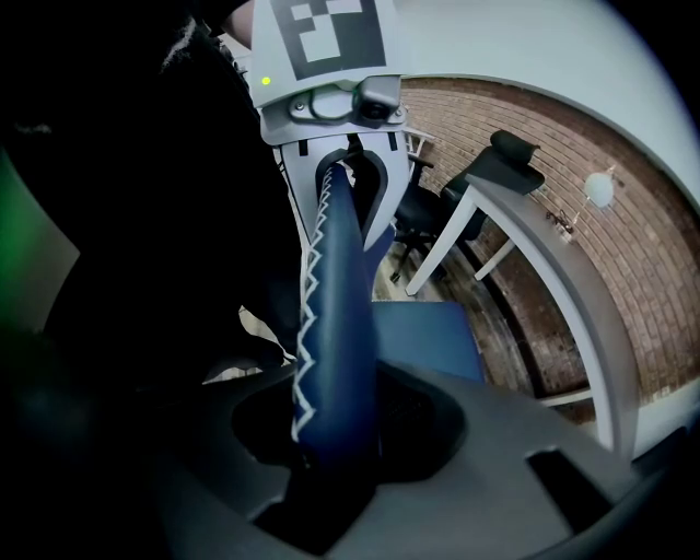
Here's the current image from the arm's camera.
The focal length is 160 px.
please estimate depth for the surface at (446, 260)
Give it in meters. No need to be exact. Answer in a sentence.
The surface at (446, 260) sits 1.26 m from the camera.

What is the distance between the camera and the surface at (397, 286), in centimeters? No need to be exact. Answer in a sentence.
Along the camera's viewing axis, the surface at (397, 286) is 105 cm out.

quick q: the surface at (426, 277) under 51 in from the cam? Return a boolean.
true

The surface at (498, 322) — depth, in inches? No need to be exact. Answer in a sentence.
From where the picture was taken, the surface at (498, 322) is about 37 in away.

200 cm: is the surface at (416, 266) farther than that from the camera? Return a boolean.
false

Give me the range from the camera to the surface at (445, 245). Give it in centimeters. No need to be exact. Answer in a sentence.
The camera sees the surface at (445, 245) at a depth of 66 cm.

